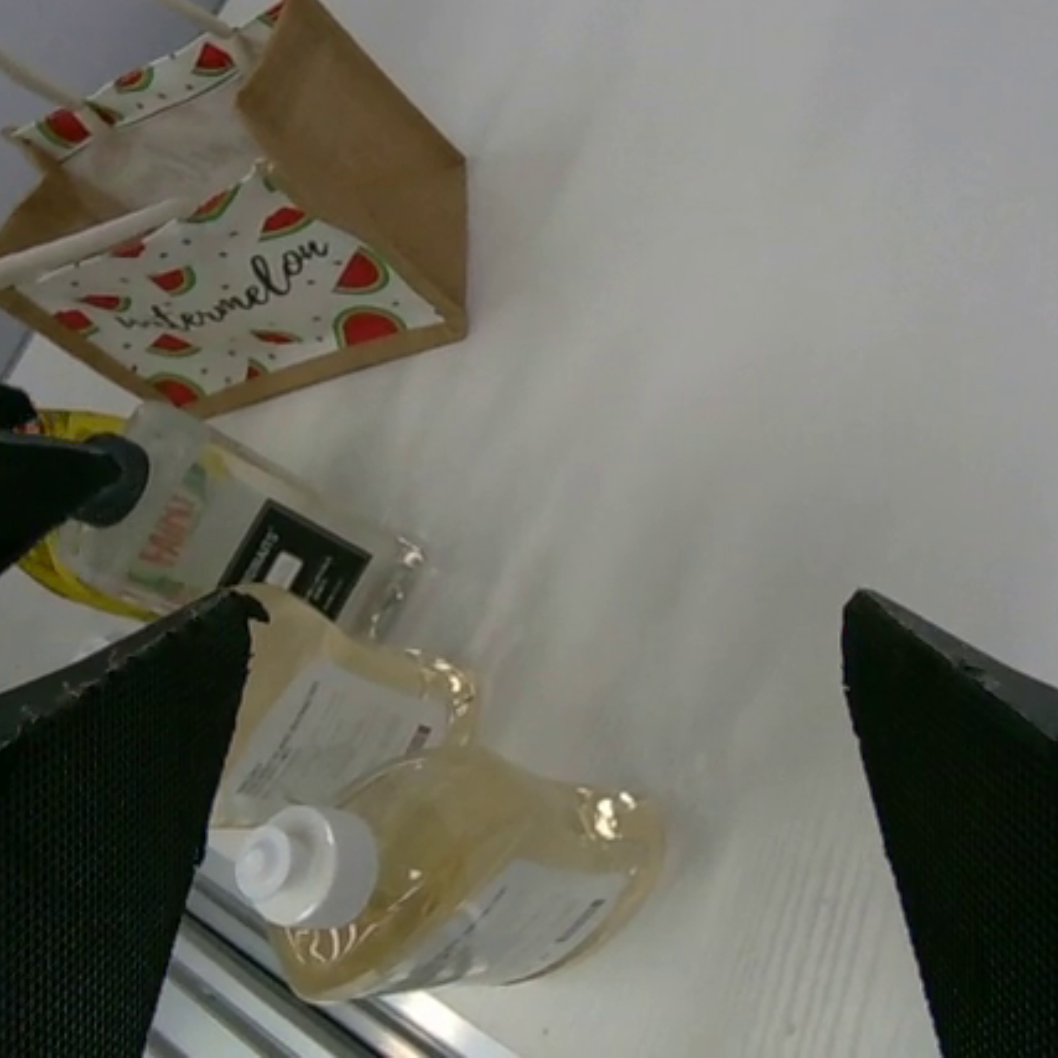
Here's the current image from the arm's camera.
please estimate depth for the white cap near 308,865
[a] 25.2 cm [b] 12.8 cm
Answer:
[a]
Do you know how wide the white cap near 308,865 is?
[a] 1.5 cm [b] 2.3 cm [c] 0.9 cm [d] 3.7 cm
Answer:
[d]
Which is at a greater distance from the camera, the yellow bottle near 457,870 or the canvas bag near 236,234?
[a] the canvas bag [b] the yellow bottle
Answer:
[a]
